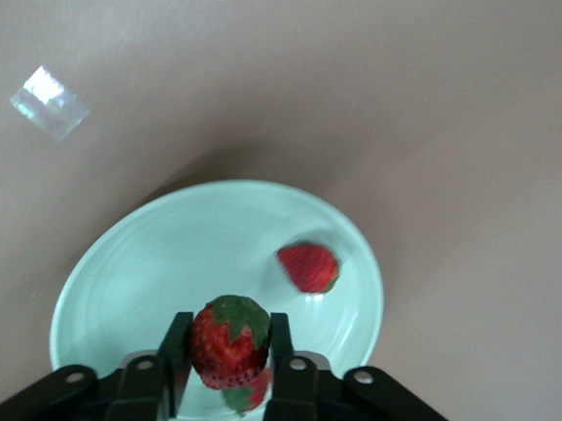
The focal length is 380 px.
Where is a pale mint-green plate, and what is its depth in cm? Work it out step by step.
Pixel: (204, 241)
Endpoints: (68, 279), (380, 279)
Size in pixels = 380 - 68 = 312 px
Real size ~ 17.7 cm
Depth = focal length * real size / size in pixels = 380 * 17.7 / 312 = 21.6 cm
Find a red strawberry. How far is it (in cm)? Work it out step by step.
Pixel: (229, 329)
Endpoints: (225, 388), (232, 296)
Size in pixels = sqrt((232 - 225)**2 + (388 - 296)**2) = 92 px
Real size ~ 3.3 cm
Depth = focal length * real size / size in pixels = 380 * 3.3 / 92 = 13.6 cm
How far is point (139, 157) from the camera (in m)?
0.206
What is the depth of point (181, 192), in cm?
19.1
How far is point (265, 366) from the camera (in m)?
0.154
